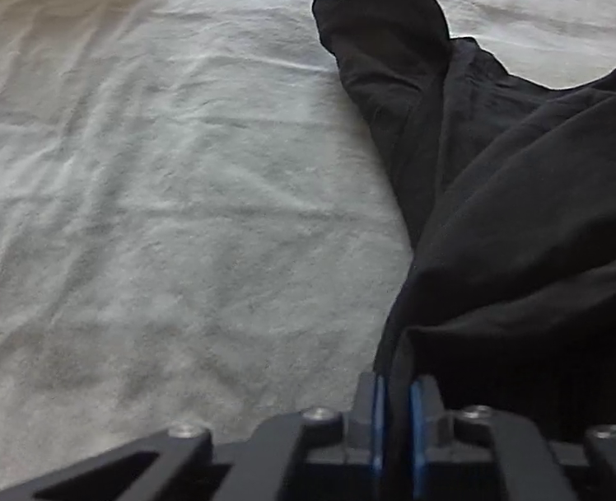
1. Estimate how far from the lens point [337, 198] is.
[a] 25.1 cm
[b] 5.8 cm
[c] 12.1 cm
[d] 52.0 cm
a
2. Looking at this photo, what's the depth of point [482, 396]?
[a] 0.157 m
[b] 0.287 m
a
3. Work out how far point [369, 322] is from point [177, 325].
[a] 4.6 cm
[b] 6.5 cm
b
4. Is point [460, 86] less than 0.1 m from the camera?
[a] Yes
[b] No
b
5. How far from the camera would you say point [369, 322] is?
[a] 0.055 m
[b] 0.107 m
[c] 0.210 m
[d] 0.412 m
c
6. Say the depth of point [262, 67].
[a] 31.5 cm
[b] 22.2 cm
a
